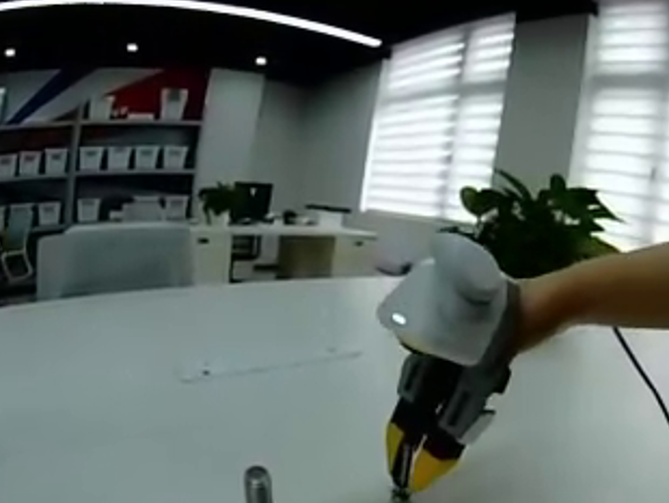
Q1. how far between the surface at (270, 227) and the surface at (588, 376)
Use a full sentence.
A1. A straight line from the surface at (270, 227) to the surface at (588, 376) would be 10 ft long.

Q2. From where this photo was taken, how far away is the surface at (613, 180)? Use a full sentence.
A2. Seen from the camera, the surface at (613, 180) lies at a depth of 8 ft.

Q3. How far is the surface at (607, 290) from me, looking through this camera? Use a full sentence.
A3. The distance from the camera to the surface at (607, 290) is 1 ft.

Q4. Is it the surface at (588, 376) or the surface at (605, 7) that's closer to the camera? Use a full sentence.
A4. Comparing the surface at (588, 376) with the surface at (605, 7), the nearer to the camera is the surface at (588, 376).

